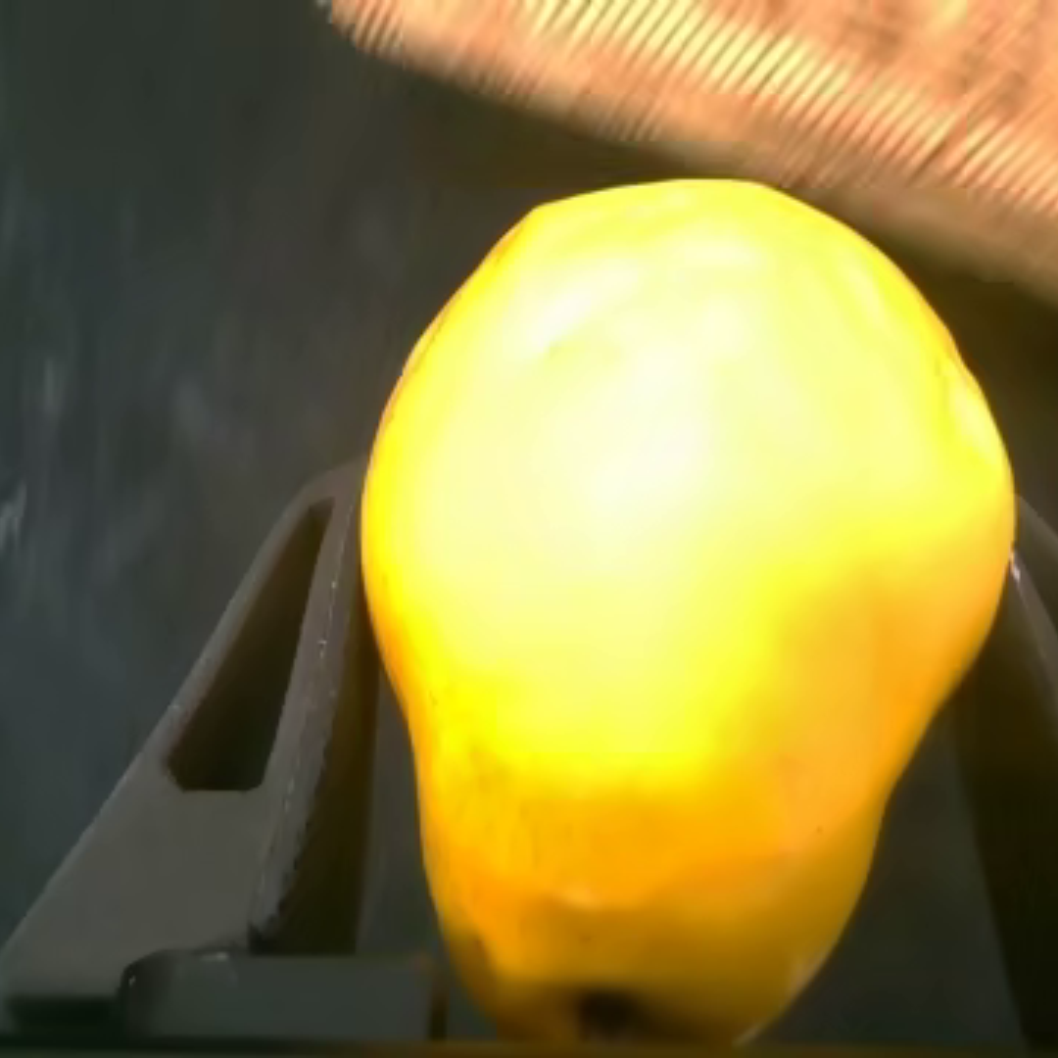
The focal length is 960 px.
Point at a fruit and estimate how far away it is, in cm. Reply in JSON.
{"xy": [677, 601], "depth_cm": 7.3}
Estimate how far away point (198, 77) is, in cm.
21.4
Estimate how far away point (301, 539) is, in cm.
11.3
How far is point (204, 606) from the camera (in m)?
0.240
